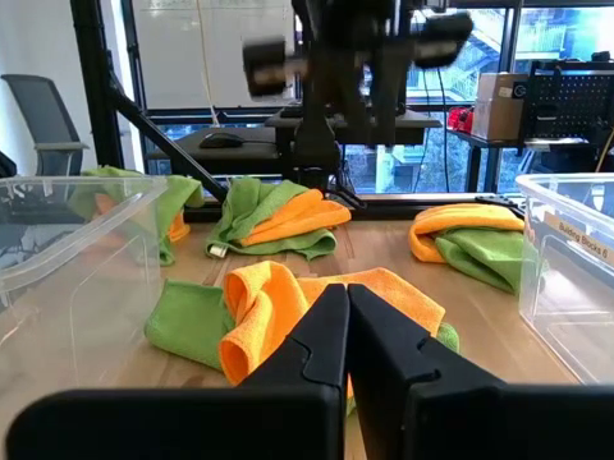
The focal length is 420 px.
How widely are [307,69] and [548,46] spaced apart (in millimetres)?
3506

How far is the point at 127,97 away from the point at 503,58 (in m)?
3.159

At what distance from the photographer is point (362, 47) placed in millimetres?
317

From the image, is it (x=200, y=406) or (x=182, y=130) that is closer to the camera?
(x=200, y=406)

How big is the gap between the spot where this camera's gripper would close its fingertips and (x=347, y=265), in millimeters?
473

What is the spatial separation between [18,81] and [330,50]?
2.747 m

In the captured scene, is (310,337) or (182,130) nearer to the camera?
(310,337)

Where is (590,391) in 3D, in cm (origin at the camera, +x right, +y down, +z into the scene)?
(2.4, 1.4, 3.5)

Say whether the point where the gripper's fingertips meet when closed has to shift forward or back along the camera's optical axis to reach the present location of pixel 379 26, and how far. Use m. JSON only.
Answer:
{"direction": "forward", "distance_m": 0.208}

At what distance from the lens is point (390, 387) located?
6.7 cm

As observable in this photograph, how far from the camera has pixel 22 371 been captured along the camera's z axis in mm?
255

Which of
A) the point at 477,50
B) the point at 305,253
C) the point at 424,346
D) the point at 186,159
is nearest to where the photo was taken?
the point at 424,346

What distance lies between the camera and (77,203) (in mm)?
421

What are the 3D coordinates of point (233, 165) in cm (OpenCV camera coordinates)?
(-19.5, -17.2, 111.3)

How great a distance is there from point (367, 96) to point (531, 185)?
18.7 centimetres

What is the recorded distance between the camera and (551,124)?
216.2 centimetres

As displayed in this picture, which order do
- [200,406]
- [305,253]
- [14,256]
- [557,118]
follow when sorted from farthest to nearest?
[557,118] → [305,253] → [14,256] → [200,406]

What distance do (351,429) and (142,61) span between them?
3.466 metres

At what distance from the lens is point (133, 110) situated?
71.0cm

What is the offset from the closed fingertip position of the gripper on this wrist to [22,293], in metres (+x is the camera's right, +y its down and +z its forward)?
(-0.177, 0.018, 0.132)

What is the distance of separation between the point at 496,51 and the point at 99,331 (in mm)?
3481

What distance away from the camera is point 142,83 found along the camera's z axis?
10.656ft

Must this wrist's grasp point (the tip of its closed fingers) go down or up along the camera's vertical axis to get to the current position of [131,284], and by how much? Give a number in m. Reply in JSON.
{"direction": "down", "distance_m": 0.032}

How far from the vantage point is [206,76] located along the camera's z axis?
3.128 m

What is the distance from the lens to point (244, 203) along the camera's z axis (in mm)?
632

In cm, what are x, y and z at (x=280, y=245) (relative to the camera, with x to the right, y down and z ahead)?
(-3.8, 2.4, 62.1)

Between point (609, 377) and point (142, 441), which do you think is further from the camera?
point (609, 377)
